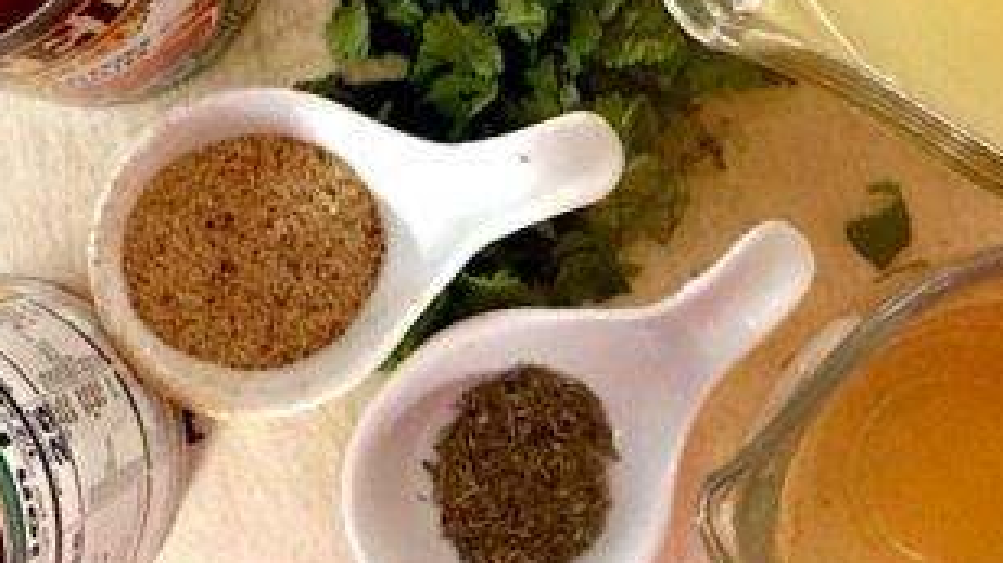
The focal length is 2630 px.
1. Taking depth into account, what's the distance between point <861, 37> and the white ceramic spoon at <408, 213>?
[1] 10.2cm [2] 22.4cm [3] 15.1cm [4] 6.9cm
[1] 10.2cm
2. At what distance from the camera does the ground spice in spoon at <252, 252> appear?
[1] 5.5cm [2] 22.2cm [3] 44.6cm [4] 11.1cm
[3] 44.6cm
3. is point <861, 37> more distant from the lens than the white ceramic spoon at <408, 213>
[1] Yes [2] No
[2] No
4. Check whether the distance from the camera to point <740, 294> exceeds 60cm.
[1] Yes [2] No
[2] No
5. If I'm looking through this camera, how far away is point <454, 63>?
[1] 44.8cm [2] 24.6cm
[1] 44.8cm
